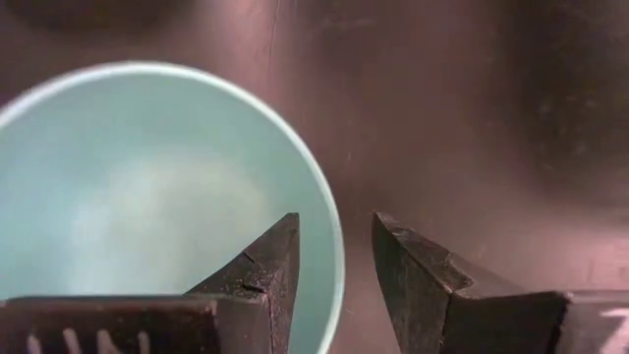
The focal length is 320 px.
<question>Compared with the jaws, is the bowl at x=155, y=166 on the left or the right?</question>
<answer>Left</answer>
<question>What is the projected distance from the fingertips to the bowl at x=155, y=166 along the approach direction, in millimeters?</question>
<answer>About 57 millimeters</answer>
